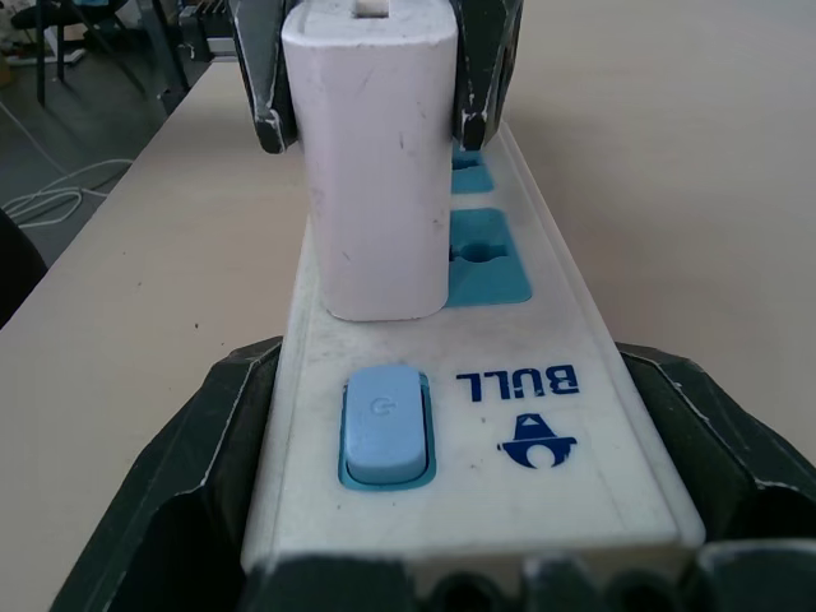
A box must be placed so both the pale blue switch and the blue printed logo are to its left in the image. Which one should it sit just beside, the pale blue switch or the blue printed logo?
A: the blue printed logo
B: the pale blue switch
A
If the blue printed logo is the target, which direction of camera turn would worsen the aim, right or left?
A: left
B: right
A
